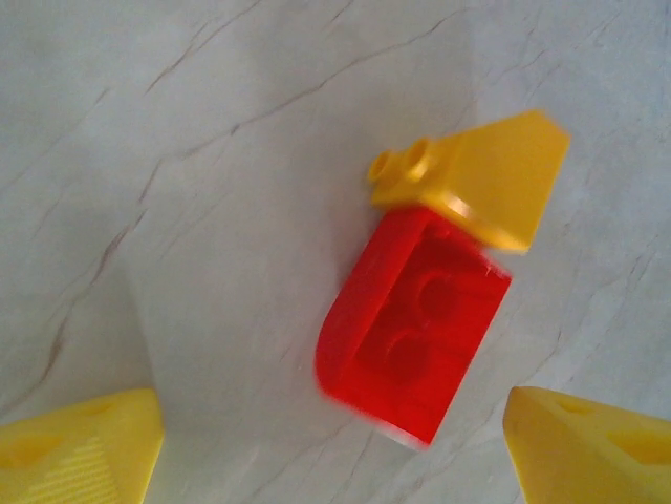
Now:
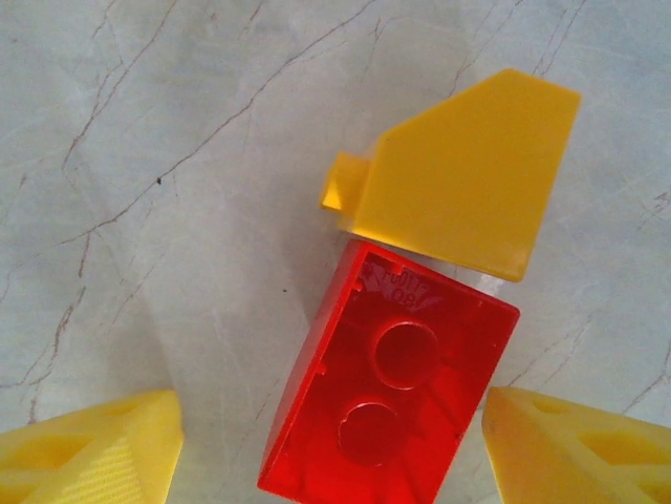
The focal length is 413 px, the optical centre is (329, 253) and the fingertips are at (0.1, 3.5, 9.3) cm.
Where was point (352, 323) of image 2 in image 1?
[408, 269]
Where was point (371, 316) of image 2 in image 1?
[420, 267]
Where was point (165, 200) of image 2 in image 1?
[237, 146]
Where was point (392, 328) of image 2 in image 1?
[432, 278]
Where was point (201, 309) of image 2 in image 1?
[250, 252]
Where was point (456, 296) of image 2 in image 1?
[474, 261]
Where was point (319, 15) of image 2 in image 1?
[382, 32]
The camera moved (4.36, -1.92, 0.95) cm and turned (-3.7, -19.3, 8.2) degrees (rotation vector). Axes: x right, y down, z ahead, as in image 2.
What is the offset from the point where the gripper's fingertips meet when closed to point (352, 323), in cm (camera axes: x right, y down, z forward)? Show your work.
Match in image 1: (408, 269)
Lens distortion: small
Corrected for the turn = (408, 269) rotated by (3.7, 19.3, -8.2) degrees = (568, 219)
Disparity in x = 568 − 352 = 216 px
Pixels from centre = 568 − 329 = 239 px
Depth = (focal length × move right − pixels from centre × move ahead) ÷ disparity = (413 × 4.36 − 239 × 0.95) ÷ 216 = (1800.68 − 227.05) ÷ 216 = 1573.63 ÷ 216 = 7.3 cm
Right of the camera = (x − centre x) × depth ÷ focal length = (352 − 329) × 7.3 ÷ 413 = 0.4 cm
Down from the camera = (y − centre y) × depth ÷ focal length = (323 − 253) × 7.3 ÷ 413 = 1.2 cm
From the fingertips = (right, down, depth) − fingertips = (0.4, 1.2, 7.3) − (0.1, 3.5, 9.3) = (0.3, -2.3, -2.0) cm
Would closing now pinch that exact spot? no
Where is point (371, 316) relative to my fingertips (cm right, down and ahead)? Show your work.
Match in image 1: (420, 267)
Lens distortion: small
Corrected for the turn = (420, 267) rotated by (3.7, 19.3, -8.2) degrees = (583, 214)
Disparity in x = 583 − 371 = 212 px
Pixels from centre = 583 − 329 = 254 px
Depth = (focal length × move right − pixels from centre × move ahead) ÷ disparity = (413 × 4.36 − 254 × 0.95) ÷ 212 = (1800.68 − 241.3) ÷ 212 = 1559.38 ÷ 212 = 7.4 cm
Right of the camera = (x − centre x) × depth ÷ focal length = (371 − 329) × 7.4 ÷ 413 = 0.8 cm
Down from the camera = (y − centre y) × depth ÷ focal length = (316 − 253) × 7.4 ÷ 413 = 1.1 cm
From the fingertips = (right, down, depth) − fingertips = (0.8, 1.1, 7.4) − (0.1, 3.5, 9.3) = (0.7, -2.4, -1.9) cm
Would closing now pinch that exact spot? no
